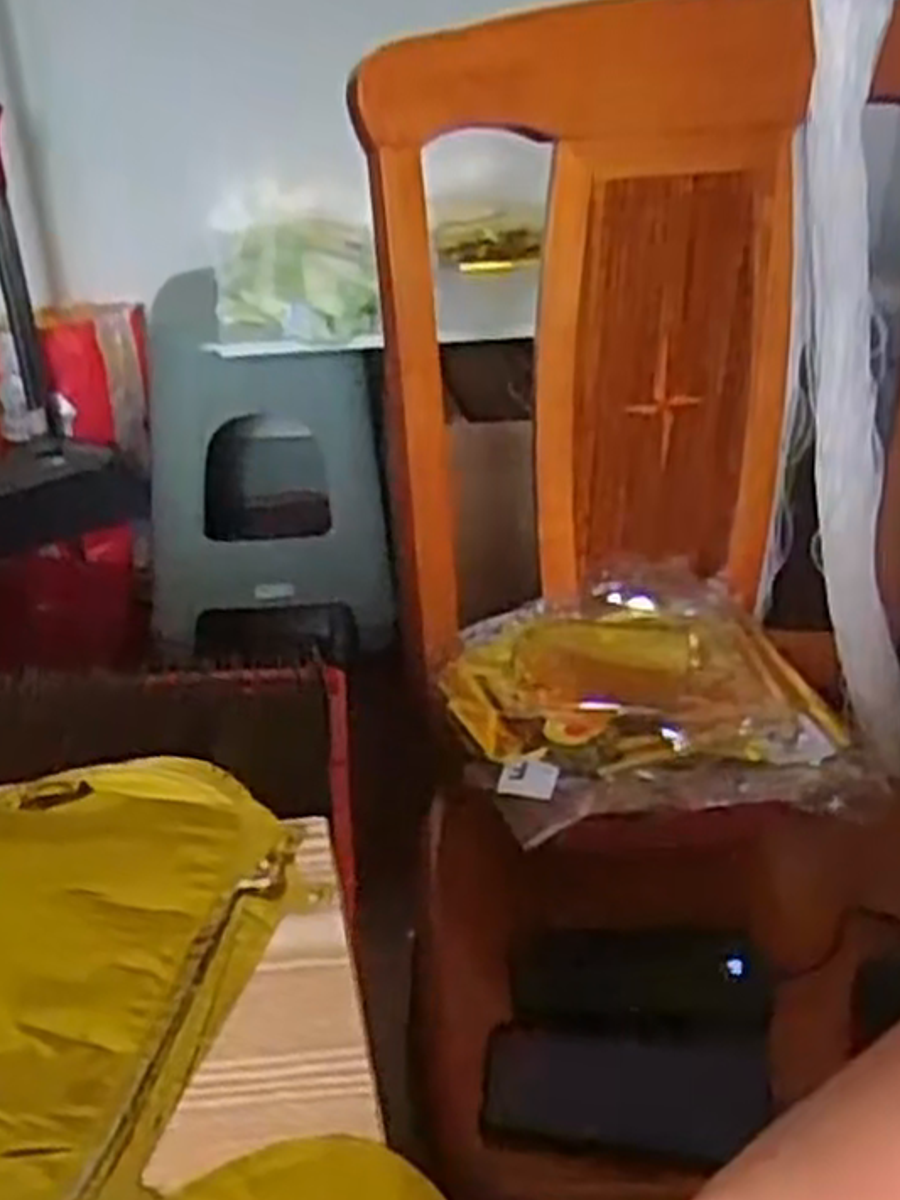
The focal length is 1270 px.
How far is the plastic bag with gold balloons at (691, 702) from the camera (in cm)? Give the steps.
Endpoints: (465, 769), (851, 725)
Real size ≈ 28.0 cm
Size in pixels = √((851 − 465)² + (769 − 725)²) = 388 px
Distance from the camera = focal length × real size ÷ size in pixels = 1270 × 28.0 ÷ 388 = 91.6 cm
